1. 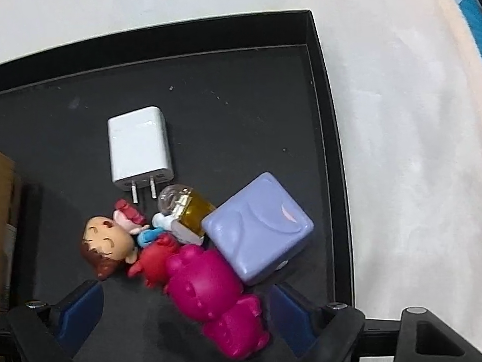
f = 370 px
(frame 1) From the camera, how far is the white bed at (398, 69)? 217 mm.
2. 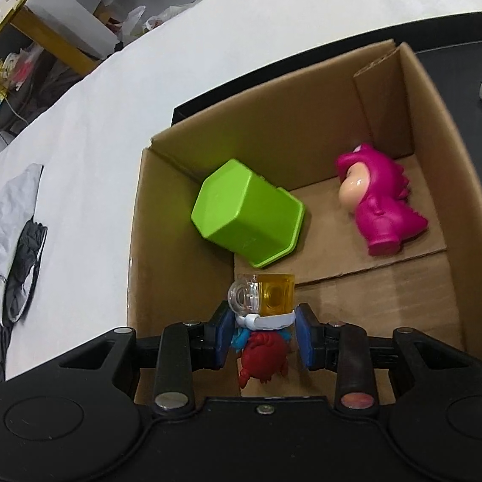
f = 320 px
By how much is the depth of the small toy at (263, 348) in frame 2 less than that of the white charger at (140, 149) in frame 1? 100 mm.
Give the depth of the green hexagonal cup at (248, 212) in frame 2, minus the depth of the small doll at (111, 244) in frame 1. -35 mm.
